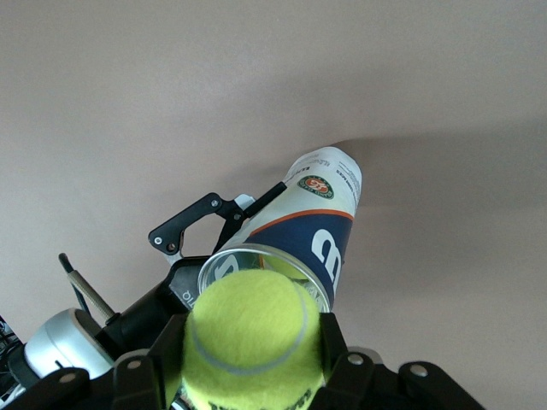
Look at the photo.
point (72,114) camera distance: 0.485 metres
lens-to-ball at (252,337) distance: 0.125 metres
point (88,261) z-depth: 0.667 metres
